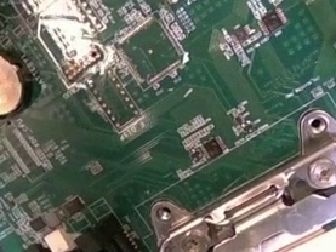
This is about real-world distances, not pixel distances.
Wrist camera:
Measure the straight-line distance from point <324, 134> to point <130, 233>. roughly 7.2 centimeters
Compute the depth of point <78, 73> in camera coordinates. roughly 15.7 centimeters
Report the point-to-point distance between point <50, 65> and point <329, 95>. roughly 8.7 centimeters
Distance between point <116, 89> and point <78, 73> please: roughly 1.3 centimeters
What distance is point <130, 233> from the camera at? roughly 16.3 centimeters
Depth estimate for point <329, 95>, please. roughly 14.3 centimeters
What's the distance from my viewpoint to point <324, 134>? roughly 14.4 centimeters
